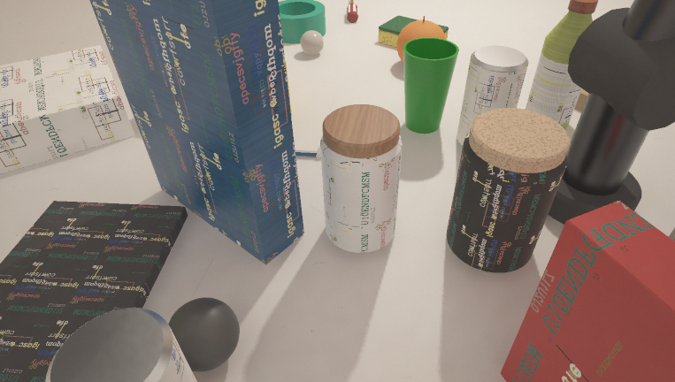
Where along the depth axis is the jar at (505, 187), counting from the camera?
A: 35.8 centimetres
B: 86.6 centimetres
C: 55.7 centimetres
A
Tell me which of the ball at (311, 42) and the box at (44, 110) is more distant from the lens.
A: the ball
B: the box
A
Say the depth of the surface at (114, 247).
A: 13.0 centimetres
B: 45.4 centimetres
C: 29.9 centimetres
D: 19.7 centimetres
B
depth of the surface at (376, 380)
A: 24.6 centimetres
B: 35.6 centimetres
B
Distance, the surface at (310, 226) to the box at (44, 110)?
A: 25.8 centimetres
B: 17.6 centimetres
C: 55.1 centimetres
D: 37.7 centimetres
D
What's the z-distance of the surface at (8, 3) from the camera?
A: 52.8 centimetres
B: 108.3 centimetres
B
What distance separates the surface at (310, 226) from the camera?
A: 48.7 centimetres
B: 33.9 centimetres
A
